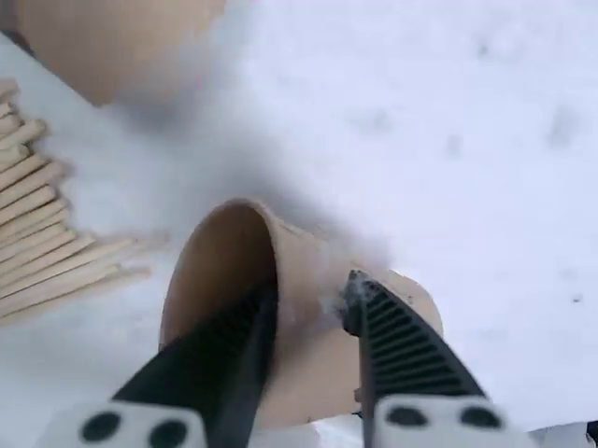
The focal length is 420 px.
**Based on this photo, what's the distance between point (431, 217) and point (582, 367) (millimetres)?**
Roughly 132mm.

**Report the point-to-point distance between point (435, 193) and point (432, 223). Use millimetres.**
Roughly 15mm.

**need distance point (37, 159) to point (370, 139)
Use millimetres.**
Roughly 129mm.

